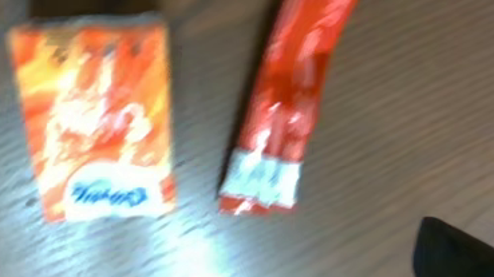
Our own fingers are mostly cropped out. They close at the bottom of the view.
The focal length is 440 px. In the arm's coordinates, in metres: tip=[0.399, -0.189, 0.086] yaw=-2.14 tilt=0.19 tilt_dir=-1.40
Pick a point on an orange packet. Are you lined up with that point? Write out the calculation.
Orange packet: pixel (93, 121)
Going straight down, the gripper lands at: (169, 153)
Error right in the image: about -0.026 m
Error up in the image: about 0.012 m
Image right, in the arm's axes = (cos(yaw), sin(yaw)) = (cos(-2.14), sin(-2.14)) = (-0.539, -0.842)
Image up, in the arm's axes = (-sin(yaw), cos(yaw)) = (0.842, -0.539)
Move = error right * image right + error up * image up = -0.026 * (-0.539, -0.842) + 0.012 * (0.842, -0.539) = (0.024, 0.015) m
Goal = tip + move = (0.399, -0.189) + (0.024, 0.015) = (0.423, -0.174) m
Length of the move = sqrt(0.024^2 + 0.015^2) = 0.028 m
Lined up (within 0.02 m)? 0.028 >= 0.02, so no
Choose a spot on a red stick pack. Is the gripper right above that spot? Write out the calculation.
Red stick pack: pixel (323, 26)
Going straight down, the gripper lands at: (169, 153)
Error right in the image: about 0.062 m
Error up in the image: about 0.041 m
Image right, in the arm's axes = (cos(yaw), sin(yaw)) = (cos(-2.14), sin(-2.14)) = (-0.539, -0.842)
Image up, in the arm's axes = (-sin(yaw), cos(yaw)) = (0.842, -0.539)
Move = error right * image right + error up * image up = 0.062 * (-0.539, -0.842) + 0.041 * (0.842, -0.539) = (0.001, -0.074) m
Goal = tip + move = (0.399, -0.189) + (0.001, -0.074) = (0.400, -0.263) m
Length of the move = sqrt(0.001^2 + (-0.074)^2) = 0.074 m
Lined up (within 0.02 m)? 0.074 >= 0.02, so no
